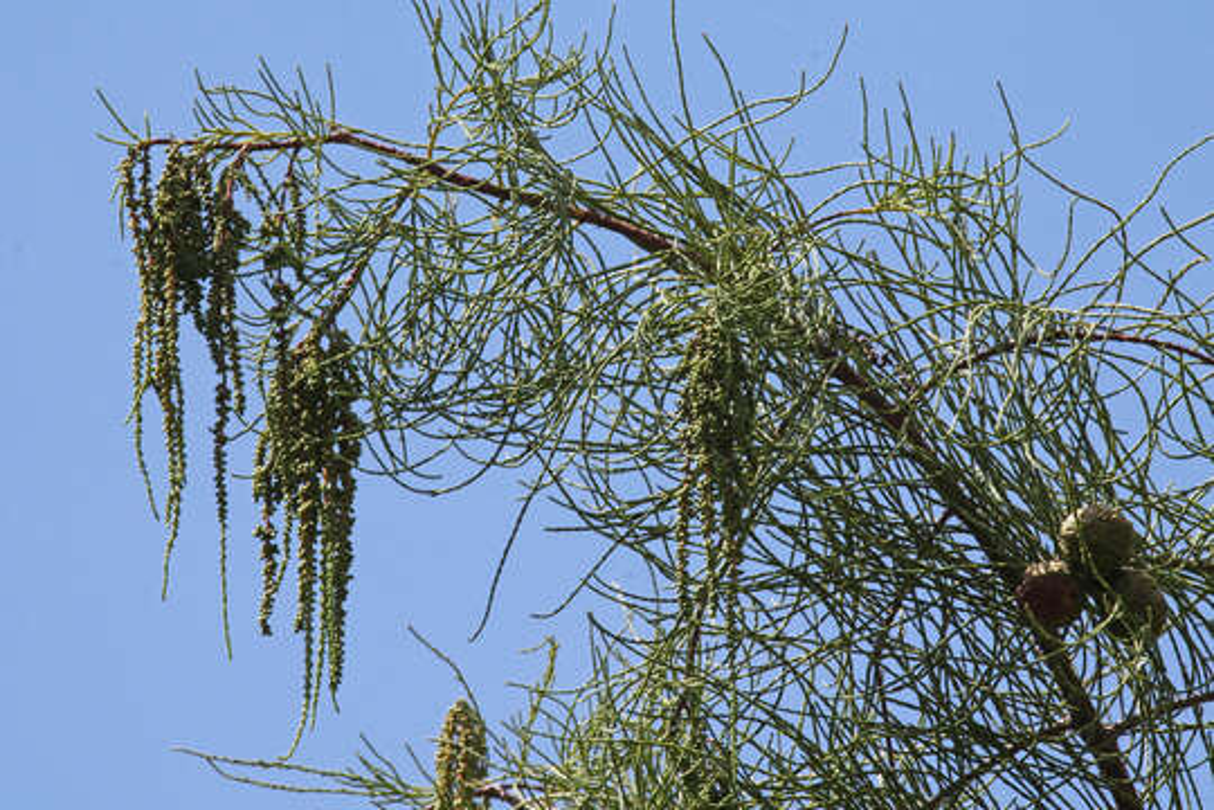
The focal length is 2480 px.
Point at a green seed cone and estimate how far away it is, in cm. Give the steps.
Location: (1098, 541)
Edges: (1060, 529), (1136, 552)
Size in pixels = sqrt((1136 - 1060)^2 + (552 - 529)^2) = 79 px
Physical size ≈ 2.2 cm
Distance = focal length * physical size / size in pixels = 2480 * 2.2 / 79 = 69.1 cm
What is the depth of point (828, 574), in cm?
71.8
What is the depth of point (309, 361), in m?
0.66
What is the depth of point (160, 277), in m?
0.63
